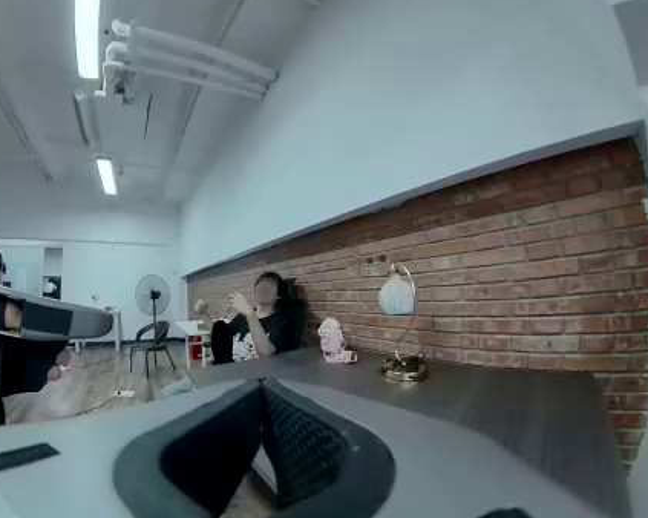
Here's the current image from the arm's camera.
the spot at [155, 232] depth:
366.7 cm.
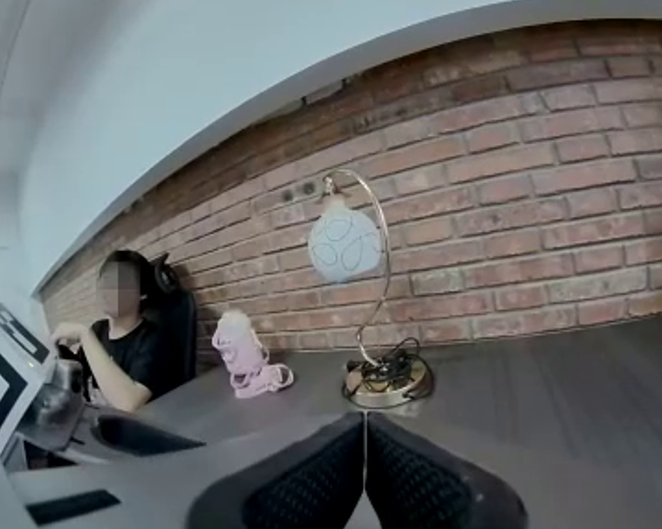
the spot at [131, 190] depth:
96.3 cm.
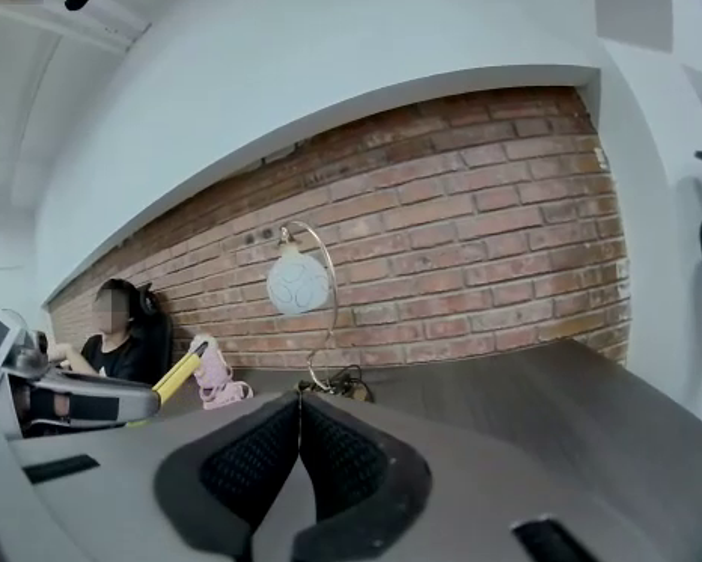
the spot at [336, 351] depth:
64.2 cm.
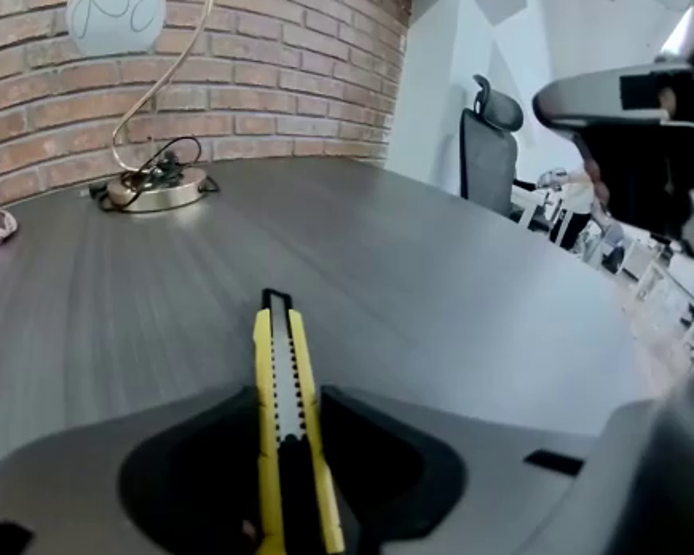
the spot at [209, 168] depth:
41.3 cm.
